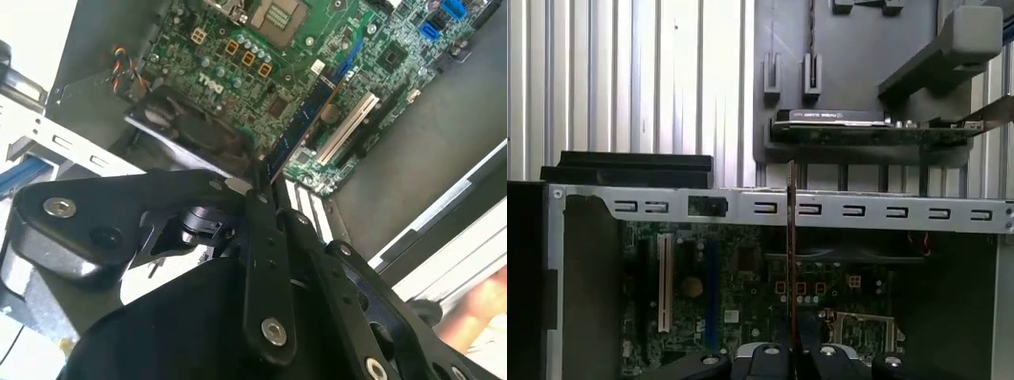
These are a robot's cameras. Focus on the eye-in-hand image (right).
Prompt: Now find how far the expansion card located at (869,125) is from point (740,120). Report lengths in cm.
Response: About 12.7 centimeters, straight-line.

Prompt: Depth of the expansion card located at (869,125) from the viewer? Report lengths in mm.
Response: Estimated at 281 millimeters.

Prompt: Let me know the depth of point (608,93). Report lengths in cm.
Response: 35.6 centimeters or so.

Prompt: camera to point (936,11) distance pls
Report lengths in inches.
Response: It's 14.0 inches away.

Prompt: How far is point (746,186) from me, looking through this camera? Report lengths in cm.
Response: Estimated at 35.7 centimeters.

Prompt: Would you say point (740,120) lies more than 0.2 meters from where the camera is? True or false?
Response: true

